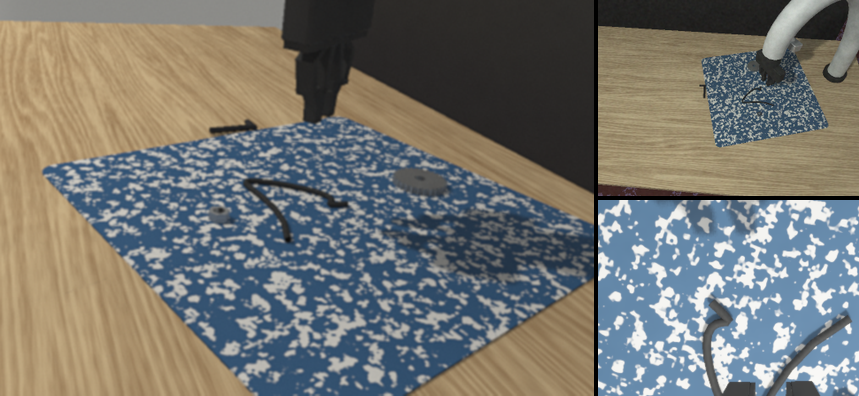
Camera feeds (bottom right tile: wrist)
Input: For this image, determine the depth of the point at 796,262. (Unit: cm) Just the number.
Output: 22.1
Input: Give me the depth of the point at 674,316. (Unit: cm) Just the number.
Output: 23.9
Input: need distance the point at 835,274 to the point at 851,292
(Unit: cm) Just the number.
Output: 1.7
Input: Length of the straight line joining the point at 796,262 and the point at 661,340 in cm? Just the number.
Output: 10.8
